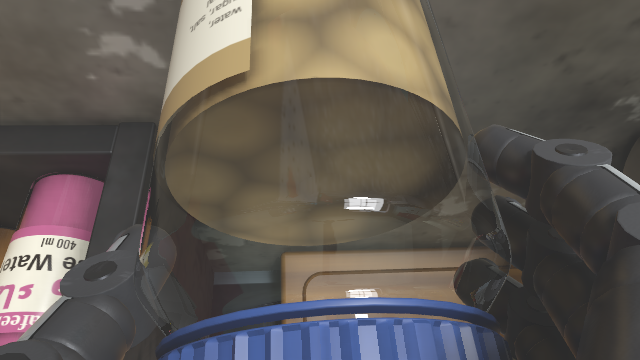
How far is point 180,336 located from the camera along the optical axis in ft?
0.277

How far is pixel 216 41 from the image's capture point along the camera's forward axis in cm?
11.1

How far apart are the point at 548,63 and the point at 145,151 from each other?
25.6 centimetres

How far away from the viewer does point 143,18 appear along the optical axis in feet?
0.716

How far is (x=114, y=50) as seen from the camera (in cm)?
23.4

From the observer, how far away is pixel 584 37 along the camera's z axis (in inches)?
9.69

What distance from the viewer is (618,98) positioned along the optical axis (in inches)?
11.52

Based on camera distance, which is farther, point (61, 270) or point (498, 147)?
point (61, 270)

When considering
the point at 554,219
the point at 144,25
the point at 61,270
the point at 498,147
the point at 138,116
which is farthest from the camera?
the point at 138,116

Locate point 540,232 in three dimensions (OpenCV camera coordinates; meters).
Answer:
(0.057, 0.014, 0.110)

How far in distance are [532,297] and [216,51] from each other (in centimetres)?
10.9

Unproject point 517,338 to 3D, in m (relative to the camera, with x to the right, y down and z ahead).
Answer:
(0.053, 0.043, 0.115)

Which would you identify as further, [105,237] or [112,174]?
[112,174]

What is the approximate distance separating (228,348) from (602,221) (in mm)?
71

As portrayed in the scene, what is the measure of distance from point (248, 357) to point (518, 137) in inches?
3.29

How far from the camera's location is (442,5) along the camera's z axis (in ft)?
0.730

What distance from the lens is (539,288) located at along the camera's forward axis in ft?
0.337

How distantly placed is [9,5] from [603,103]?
1.182 ft

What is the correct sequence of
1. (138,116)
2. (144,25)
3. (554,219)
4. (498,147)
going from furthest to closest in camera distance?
(138,116) → (144,25) → (498,147) → (554,219)

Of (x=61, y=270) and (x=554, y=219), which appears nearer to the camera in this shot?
(x=554, y=219)

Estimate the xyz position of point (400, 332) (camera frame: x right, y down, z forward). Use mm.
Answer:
(14, 27, 75)

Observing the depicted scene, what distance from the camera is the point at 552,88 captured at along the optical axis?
11.04 inches

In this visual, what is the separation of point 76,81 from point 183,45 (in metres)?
0.164
